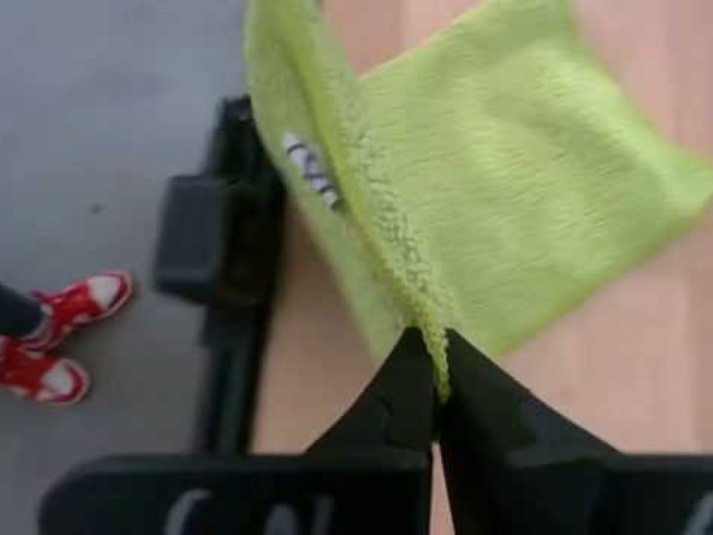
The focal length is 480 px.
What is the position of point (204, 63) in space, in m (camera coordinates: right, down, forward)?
(-0.360, -0.488, 1.176)

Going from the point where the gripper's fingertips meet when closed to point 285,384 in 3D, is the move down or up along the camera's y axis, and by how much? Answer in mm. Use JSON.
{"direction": "down", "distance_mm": 36}

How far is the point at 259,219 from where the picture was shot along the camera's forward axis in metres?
0.22

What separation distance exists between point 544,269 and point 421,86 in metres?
0.12

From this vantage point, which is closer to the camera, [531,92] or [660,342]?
[660,342]

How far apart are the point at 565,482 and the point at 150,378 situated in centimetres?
112.7

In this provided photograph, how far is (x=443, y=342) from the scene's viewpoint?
0.10m

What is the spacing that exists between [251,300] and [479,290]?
0.349 feet

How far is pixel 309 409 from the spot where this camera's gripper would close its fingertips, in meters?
0.13

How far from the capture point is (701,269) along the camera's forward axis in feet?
0.72

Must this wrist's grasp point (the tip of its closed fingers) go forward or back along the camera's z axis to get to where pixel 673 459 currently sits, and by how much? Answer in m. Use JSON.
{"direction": "back", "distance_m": 0.074}

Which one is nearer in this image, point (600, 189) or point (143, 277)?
point (600, 189)

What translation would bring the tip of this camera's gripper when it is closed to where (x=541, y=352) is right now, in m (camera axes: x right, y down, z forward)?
(0.068, 0.021, 0.112)

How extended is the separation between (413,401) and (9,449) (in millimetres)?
1271

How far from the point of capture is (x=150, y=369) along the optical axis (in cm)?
105.7

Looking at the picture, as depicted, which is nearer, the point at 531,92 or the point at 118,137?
the point at 531,92

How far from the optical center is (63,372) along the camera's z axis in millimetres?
1054

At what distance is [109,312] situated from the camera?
3.571 feet

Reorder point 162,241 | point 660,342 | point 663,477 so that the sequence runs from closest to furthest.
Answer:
point 663,477, point 162,241, point 660,342

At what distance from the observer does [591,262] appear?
22.8cm

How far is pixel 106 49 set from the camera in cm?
121.8

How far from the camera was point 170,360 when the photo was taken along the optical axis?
3.467 ft

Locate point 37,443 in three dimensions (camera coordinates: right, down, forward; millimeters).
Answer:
(-660, 367, 1046)

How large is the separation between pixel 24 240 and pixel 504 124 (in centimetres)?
120.2

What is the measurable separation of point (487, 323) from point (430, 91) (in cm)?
12.8

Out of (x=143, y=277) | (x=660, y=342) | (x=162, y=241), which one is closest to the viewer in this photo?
(x=162, y=241)

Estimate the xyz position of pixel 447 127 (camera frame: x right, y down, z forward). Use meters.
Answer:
(0.049, -0.075, 0.253)
